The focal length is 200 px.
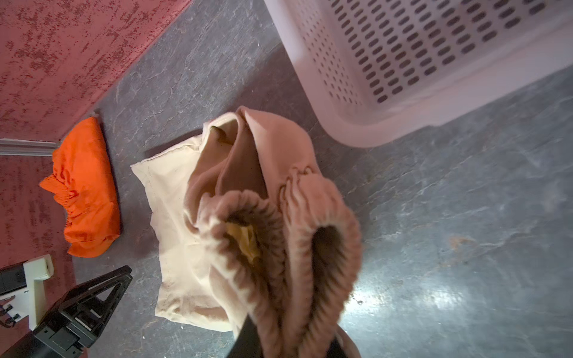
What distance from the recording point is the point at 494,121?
186 mm

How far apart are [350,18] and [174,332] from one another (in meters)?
0.58

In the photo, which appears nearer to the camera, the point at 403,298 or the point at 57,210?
the point at 403,298

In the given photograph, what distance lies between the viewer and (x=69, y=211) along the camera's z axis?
557 millimetres

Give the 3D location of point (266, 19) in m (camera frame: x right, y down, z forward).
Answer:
(-0.024, -0.208, 0.290)

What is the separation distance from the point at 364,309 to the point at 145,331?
1.635 ft

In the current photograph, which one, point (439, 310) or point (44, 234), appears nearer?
point (439, 310)

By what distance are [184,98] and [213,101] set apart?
0.241 feet

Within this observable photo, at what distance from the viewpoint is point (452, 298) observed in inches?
8.03

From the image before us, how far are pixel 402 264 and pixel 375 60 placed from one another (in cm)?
21.4

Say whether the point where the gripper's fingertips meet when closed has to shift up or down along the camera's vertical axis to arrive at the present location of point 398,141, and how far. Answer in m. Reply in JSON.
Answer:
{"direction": "up", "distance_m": 0.083}

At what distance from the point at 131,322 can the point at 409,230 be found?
0.63 meters

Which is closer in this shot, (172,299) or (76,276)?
(172,299)

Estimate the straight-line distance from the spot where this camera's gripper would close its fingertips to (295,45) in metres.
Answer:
0.16

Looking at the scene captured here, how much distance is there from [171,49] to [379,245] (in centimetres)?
47.1

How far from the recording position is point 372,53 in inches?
8.80

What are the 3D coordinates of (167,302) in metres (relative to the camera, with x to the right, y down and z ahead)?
(-0.222, 0.232, 0.388)

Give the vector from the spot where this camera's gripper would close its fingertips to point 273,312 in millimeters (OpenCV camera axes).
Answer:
(-2, -6, -26)

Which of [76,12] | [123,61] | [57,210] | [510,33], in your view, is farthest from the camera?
[57,210]

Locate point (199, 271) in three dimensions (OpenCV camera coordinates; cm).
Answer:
(-14.5, 15.9, 35.0)

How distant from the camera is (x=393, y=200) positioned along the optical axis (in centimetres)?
22.5

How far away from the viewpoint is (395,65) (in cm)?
21.4

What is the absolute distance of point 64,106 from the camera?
0.55 meters

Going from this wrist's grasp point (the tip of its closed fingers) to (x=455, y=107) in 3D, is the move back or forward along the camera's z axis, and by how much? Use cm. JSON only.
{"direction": "forward", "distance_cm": 2.3}

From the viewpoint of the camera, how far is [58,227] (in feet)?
2.21

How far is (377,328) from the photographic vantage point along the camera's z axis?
0.777 ft

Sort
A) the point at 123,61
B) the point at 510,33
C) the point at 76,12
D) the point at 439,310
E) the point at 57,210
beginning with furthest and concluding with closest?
the point at 57,210
the point at 123,61
the point at 76,12
the point at 439,310
the point at 510,33
